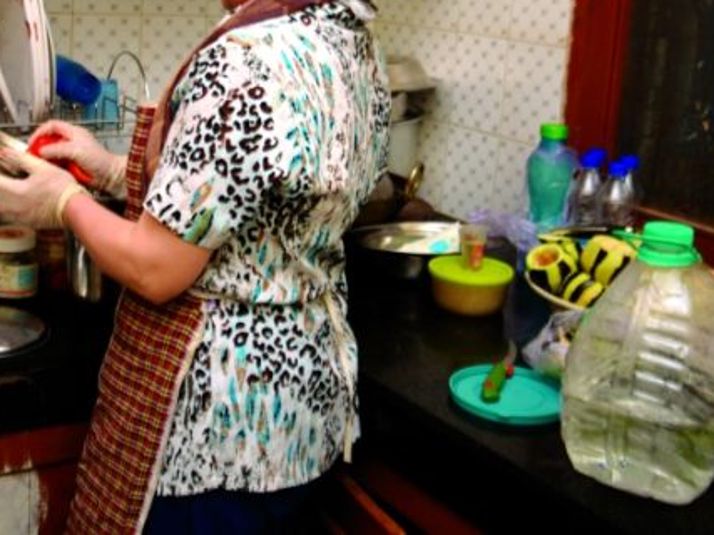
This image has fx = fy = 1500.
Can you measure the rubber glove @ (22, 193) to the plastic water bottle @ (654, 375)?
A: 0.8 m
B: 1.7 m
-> A
